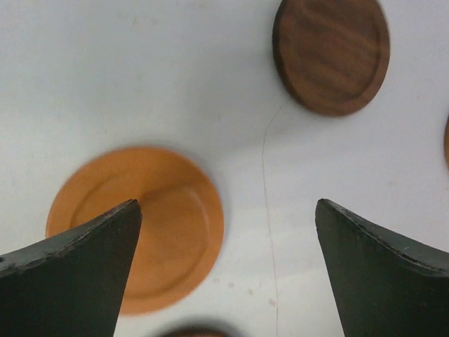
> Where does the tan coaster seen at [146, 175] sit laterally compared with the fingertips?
left: 41 mm
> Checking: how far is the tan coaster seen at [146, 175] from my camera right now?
about 154 mm
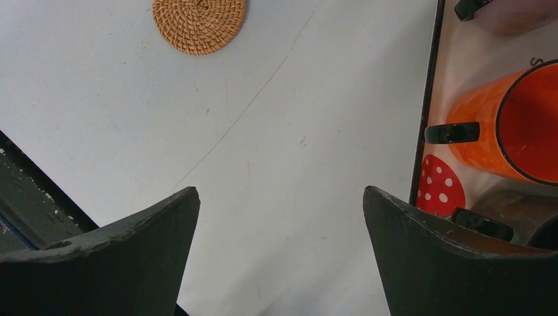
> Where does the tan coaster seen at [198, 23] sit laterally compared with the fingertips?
left: 86 mm
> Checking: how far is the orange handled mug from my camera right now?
about 196 mm
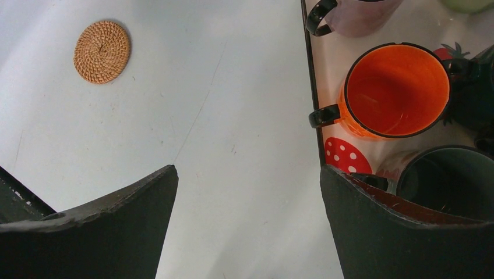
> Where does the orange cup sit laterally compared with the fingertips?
right: 172 mm
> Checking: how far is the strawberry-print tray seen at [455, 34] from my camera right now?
about 293 mm
